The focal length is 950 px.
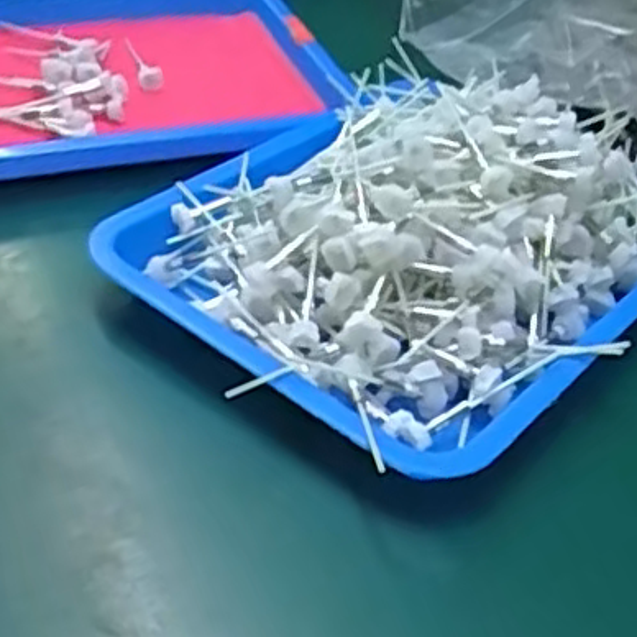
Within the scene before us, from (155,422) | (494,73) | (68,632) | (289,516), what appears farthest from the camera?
(494,73)

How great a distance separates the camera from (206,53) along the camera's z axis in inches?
33.61

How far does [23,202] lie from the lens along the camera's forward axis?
626mm

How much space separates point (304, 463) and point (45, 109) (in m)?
0.374

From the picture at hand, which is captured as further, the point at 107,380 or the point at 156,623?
the point at 107,380

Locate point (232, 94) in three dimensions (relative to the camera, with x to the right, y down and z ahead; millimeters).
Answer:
(-76, -197, 852)

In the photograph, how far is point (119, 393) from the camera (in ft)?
1.638

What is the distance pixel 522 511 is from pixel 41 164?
0.387m

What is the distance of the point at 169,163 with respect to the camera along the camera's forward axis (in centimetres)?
65.2

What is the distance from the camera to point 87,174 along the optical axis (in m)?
0.643

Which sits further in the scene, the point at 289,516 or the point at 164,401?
the point at 164,401

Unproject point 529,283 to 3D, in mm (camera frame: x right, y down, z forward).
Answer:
(116, -19, 523)

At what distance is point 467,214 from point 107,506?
24.9 centimetres

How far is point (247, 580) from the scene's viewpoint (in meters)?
0.409

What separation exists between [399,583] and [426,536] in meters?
0.030

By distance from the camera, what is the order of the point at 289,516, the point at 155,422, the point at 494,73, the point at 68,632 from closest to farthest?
the point at 68,632
the point at 289,516
the point at 155,422
the point at 494,73

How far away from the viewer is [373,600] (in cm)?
40.5

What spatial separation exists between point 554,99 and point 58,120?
0.342 meters

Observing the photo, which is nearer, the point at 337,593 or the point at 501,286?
the point at 337,593

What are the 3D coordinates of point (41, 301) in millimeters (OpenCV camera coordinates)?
(-158, -10, 549)

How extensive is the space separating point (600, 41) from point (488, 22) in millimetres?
75

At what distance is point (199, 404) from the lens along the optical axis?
19.35 inches

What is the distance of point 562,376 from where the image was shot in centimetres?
48.1
